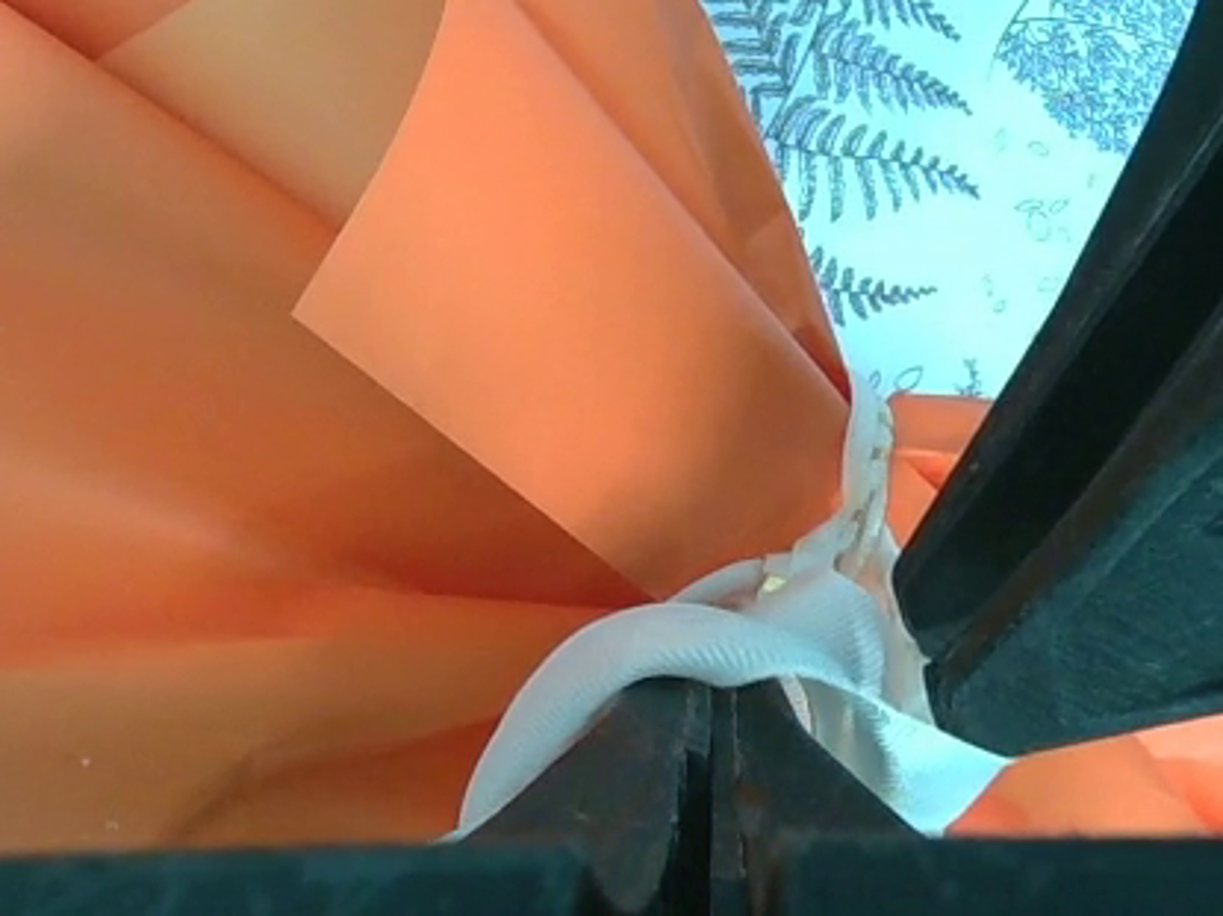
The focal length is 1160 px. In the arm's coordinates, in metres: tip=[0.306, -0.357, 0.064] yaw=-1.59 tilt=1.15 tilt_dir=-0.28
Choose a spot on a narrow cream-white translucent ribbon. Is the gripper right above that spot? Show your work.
Narrow cream-white translucent ribbon: at (632, 667)
Where the gripper would land: (711, 648)
Error right in the picture ~ -0.021 m
Error up in the picture ~ -0.004 m
Picture right, in the arm's axes = (cos(yaw), sin(yaw)) = (cos(-1.59), sin(-1.59)) = (-0.019, -1.000)
Picture up, in the arm's axes = (-sin(yaw), cos(yaw)) = (1.000, -0.019)
Move = error right * picture right + error up * picture up = -0.021 * (-0.019, -1.000) + (-0.004) * (1.000, -0.019) = (-0.004, 0.021) m
New position = tip + move = (0.306, -0.357) + (-0.004, 0.021) = (0.302, -0.336) m
Distance to move = sqrt((-0.004)**2 + 0.021**2) = 0.021 m
Lined up (within 0.02 m)? 0.021 >= 0.02, so no
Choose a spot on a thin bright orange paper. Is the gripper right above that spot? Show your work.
Thin bright orange paper: at (125, 381)
Where the gripper would land: (711, 648)
Error right in the picture ~ -0.070 m
Error up in the picture ~ 0.025 m
Picture right, in the arm's axes = (cos(yaw), sin(yaw)) = (cos(-1.59), sin(-1.59)) = (-0.019, -1.000)
Picture up, in the arm's axes = (-sin(yaw), cos(yaw)) = (1.000, -0.019)
Move = error right * picture right + error up * picture up = -0.070 * (-0.019, -1.000) + 0.025 * (1.000, -0.019) = (0.026, 0.070) m
New position = tip + move = (0.306, -0.357) + (0.026, 0.070) = (0.332, -0.287) m
Distance to move = sqrt(0.026**2 + 0.070**2) = 0.075 m
Lined up (within 0.02 m)? 0.075 >= 0.02, so no
